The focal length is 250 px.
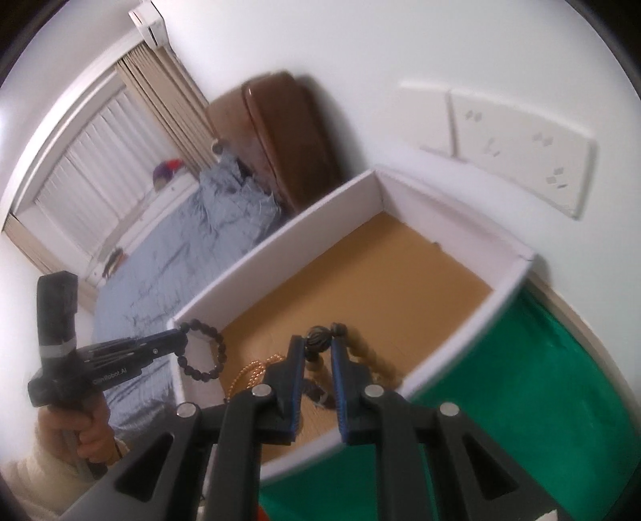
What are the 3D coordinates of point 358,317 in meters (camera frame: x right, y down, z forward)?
(0.063, 0.063, 0.362)

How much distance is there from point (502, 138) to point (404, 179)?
194 millimetres

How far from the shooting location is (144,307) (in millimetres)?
1188

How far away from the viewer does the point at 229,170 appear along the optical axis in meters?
1.478

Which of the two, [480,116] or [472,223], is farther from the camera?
[472,223]

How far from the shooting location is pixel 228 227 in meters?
1.076

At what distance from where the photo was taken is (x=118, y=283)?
158.7cm

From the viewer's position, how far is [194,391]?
1.058 ft

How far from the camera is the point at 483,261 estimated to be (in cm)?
27.8

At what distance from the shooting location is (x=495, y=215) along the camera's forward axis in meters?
0.243

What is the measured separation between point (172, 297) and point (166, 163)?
2237mm

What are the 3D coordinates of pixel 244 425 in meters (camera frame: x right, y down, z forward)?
(-0.022, 0.046, 0.063)

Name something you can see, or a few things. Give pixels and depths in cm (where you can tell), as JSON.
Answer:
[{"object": "black bead bracelet", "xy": [202, 353]}, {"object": "white box", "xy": [277, 261], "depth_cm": 40.7}, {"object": "gold chain", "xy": [248, 371]}]

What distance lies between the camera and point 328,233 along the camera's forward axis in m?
0.429

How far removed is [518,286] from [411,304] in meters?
0.162

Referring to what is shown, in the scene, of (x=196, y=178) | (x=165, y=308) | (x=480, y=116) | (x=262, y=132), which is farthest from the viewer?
(x=196, y=178)

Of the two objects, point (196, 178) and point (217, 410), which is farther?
point (196, 178)

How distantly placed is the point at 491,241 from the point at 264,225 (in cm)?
70.5
